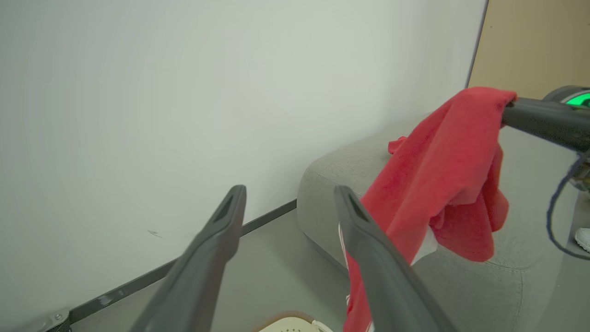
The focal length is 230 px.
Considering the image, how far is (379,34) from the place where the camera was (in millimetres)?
989

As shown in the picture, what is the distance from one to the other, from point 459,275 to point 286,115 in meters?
0.714

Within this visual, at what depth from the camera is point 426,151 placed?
0.174 meters

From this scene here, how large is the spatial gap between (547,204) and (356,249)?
2.047 ft

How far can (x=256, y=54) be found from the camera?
0.717m

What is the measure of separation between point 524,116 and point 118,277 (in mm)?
997

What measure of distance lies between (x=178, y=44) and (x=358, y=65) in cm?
72.7

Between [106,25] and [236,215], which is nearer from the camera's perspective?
[236,215]

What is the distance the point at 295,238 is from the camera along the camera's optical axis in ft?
3.034

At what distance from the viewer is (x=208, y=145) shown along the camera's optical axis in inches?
29.02

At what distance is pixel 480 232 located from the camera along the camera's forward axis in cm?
17.0

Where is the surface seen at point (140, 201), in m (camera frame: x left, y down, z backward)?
(0.475, 0.080, -0.674)

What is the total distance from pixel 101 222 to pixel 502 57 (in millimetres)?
2166

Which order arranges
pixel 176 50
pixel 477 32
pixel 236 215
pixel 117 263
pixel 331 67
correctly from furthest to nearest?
1. pixel 477 32
2. pixel 331 67
3. pixel 117 263
4. pixel 176 50
5. pixel 236 215

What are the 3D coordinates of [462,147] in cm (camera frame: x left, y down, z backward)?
(-11.0, -1.8, -14.6)

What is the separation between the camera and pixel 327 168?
653mm

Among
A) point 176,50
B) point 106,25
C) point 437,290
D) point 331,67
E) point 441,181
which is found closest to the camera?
point 441,181

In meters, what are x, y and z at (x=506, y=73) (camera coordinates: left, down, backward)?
(-1.324, -0.646, -1.349)

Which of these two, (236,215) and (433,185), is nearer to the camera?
(236,215)

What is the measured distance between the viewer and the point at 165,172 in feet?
2.260

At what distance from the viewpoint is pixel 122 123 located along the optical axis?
0.583m

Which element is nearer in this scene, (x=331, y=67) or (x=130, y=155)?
(x=130, y=155)

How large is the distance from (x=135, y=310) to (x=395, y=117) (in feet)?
4.845
